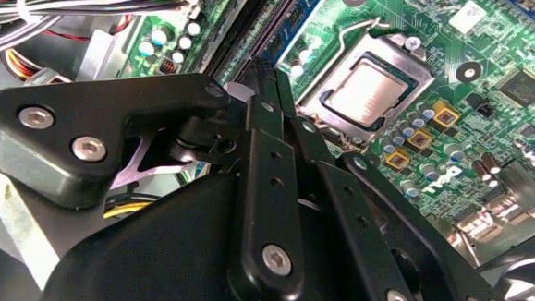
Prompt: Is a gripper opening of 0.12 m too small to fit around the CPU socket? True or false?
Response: false

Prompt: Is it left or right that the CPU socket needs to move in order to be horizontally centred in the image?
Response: left

